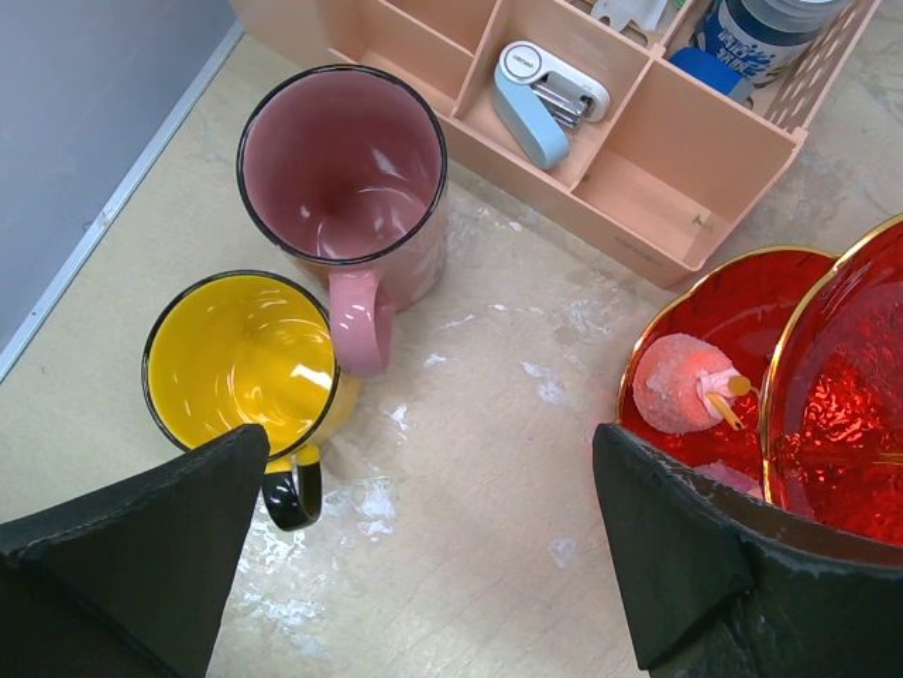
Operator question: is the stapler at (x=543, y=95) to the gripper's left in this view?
No.

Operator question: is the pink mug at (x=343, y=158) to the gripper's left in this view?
Yes.

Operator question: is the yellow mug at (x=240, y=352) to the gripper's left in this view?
Yes.

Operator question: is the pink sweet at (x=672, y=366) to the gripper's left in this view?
No.

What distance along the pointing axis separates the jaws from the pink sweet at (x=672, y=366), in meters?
Approximately 0.107 meters.

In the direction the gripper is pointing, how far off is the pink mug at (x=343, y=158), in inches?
Approximately 7.3 inches.

